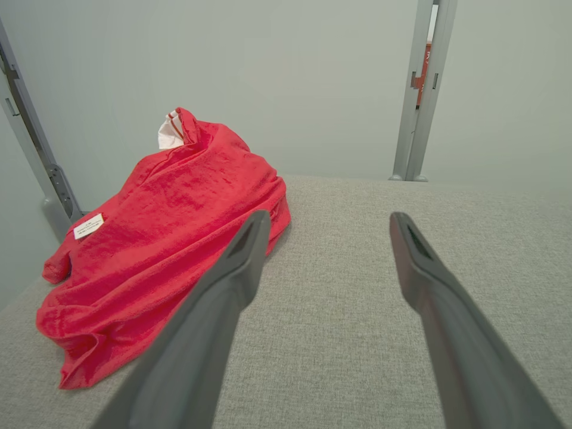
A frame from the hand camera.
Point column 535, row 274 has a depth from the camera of 25 cm.
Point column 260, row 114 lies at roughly 73 cm from the camera.
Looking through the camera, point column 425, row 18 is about 56 cm away.
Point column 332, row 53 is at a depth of 63 cm.
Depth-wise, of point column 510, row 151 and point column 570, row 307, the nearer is point column 570, row 307.
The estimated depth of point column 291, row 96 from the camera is 69 cm.
